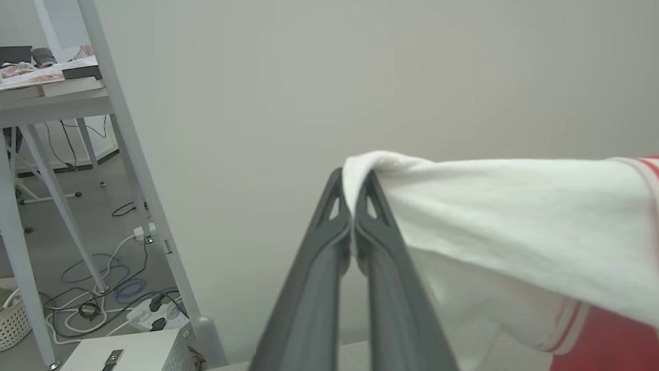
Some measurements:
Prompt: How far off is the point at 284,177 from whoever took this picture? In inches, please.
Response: It's roughly 24 in from the lens.

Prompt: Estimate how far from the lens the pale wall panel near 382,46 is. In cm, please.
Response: It's about 50 cm away.

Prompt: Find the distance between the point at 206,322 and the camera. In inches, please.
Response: I'd say 30 in.

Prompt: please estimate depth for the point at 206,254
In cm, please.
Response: About 68 cm from the camera.

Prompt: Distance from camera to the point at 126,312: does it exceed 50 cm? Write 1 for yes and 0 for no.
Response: 1

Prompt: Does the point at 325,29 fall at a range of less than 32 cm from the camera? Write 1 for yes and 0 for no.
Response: 0

